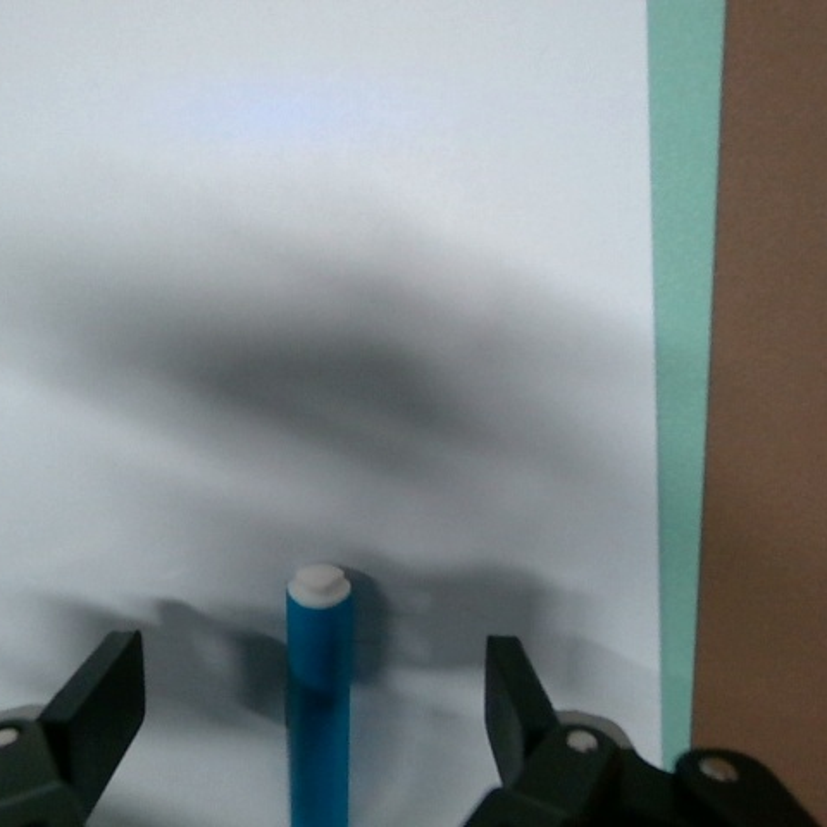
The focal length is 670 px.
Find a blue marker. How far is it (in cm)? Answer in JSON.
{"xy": [319, 691], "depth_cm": 16.0}
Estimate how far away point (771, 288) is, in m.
0.153
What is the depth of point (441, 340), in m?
0.155
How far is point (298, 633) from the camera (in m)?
0.158
